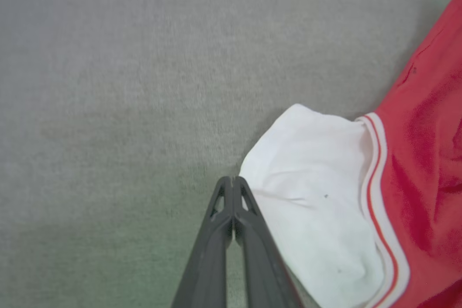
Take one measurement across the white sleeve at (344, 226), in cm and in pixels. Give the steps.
Actual size: about 12.8 cm
Edge pixels: (284, 112), (378, 291)
Size in the image = sqrt((378 - 284)^2 + (291 - 112)^2) = 202 px
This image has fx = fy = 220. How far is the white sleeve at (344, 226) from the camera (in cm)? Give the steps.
Distance = focal length * actual size / size in the image = 220 * 12.8 / 202 = 13.9 cm
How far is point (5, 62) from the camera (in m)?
0.169
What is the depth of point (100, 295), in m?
0.124
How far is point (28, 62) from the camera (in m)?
0.170
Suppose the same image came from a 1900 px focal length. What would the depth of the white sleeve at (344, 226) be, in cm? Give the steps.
Distance = focal length * actual size / size in the image = 1900 * 12.8 / 202 = 120.4 cm
